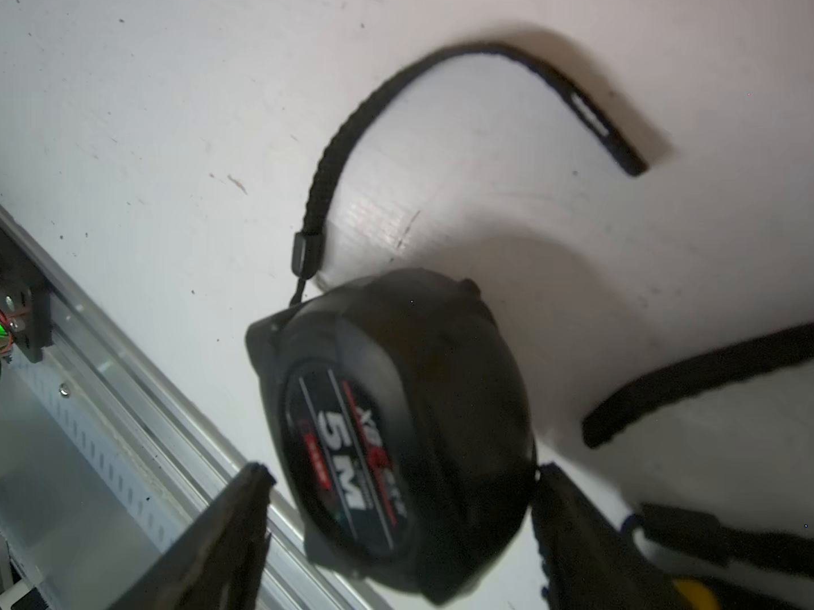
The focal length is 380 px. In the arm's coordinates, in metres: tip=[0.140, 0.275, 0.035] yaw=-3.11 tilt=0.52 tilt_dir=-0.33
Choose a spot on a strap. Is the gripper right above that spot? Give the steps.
Strap: at (308, 250)
Going straight down, the gripper lands at: (395, 485)
Error right in the picture ≈ -0.045 m
Error up in the picture ≈ 0.045 m
Picture right, in the arm's axes = (cos(yaw), sin(yaw)) = (cos(-3.11), sin(-3.11)) = (-1.000, -0.032)
Picture up, in the arm's axes = (-sin(yaw), cos(yaw)) = (0.032, -1.000)
Move = error right · picture right + error up · picture up = -0.045 · (-1.000, -0.032) + 0.045 · (0.032, -1.000) = (0.046, -0.044) m
Target = tip + move = (0.140, 0.275) + (0.046, -0.044) = (0.186, 0.231) m
Distance to move = √(0.046² + (-0.044)²) = 0.064 m
Lined up (within 0.02 m)? 0.064 ≥ 0.02, so no
